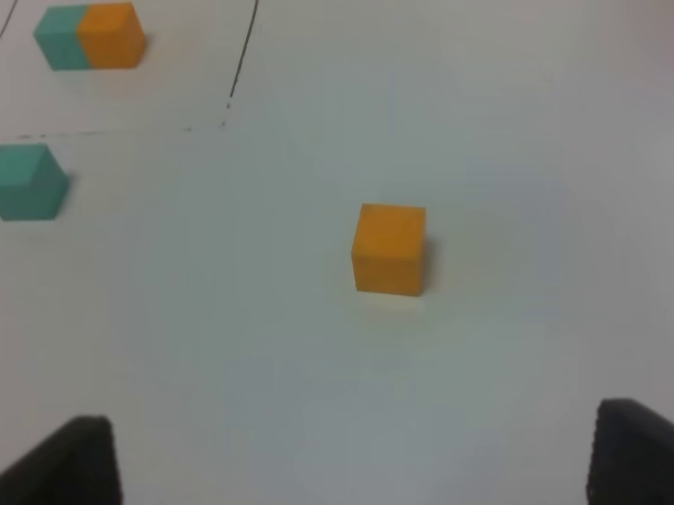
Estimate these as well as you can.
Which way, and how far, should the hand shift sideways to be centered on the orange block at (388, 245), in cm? 4.2 centimeters right
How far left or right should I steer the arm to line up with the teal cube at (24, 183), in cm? 19.8 centimeters left
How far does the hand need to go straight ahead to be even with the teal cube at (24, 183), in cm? 36.3 centimeters
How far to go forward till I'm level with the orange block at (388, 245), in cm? 27.0 centimeters
